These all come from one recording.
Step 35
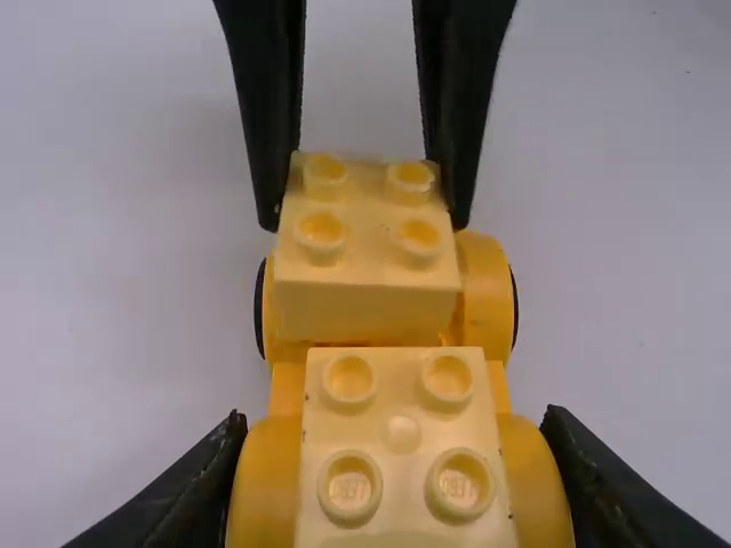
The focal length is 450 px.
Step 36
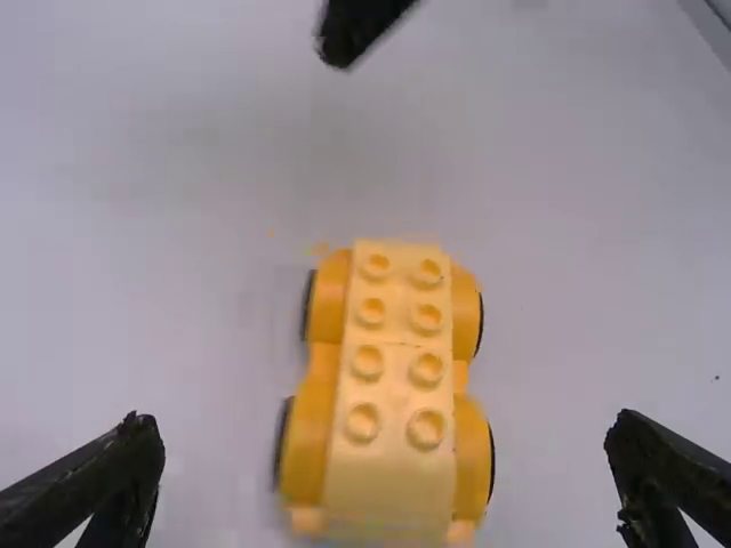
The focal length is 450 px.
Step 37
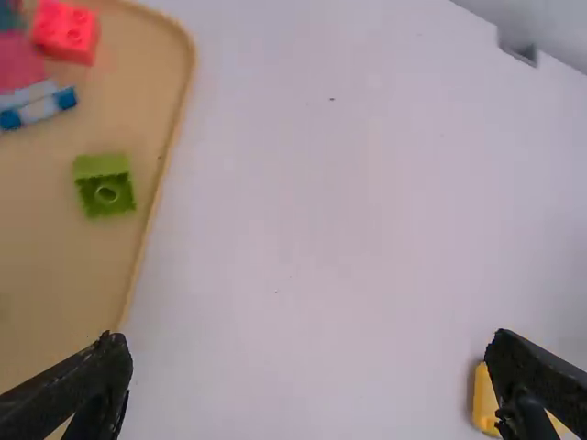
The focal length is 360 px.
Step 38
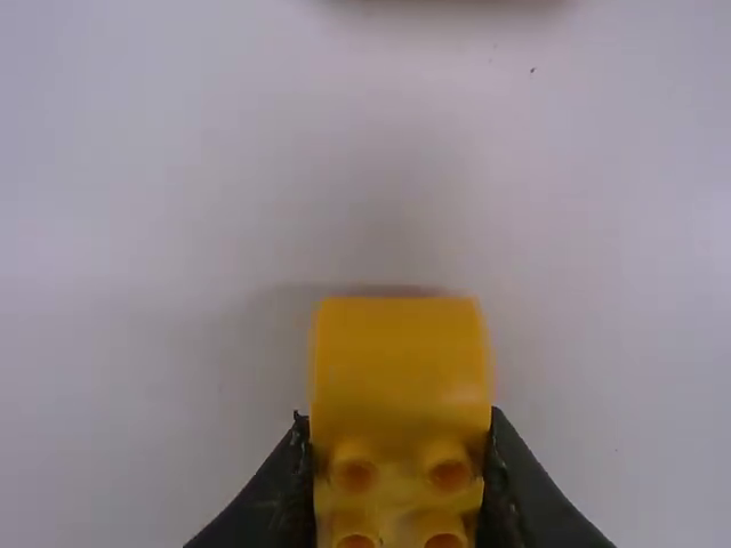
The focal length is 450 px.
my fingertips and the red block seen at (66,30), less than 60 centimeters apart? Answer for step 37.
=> Yep.
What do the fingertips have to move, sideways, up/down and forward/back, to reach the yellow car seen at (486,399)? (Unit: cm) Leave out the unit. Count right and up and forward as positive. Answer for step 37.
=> (+15.7, -19.5, +13.6)
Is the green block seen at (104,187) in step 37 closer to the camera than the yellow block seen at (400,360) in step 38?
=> Nope.
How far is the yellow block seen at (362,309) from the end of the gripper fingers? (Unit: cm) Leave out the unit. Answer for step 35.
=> 3.2
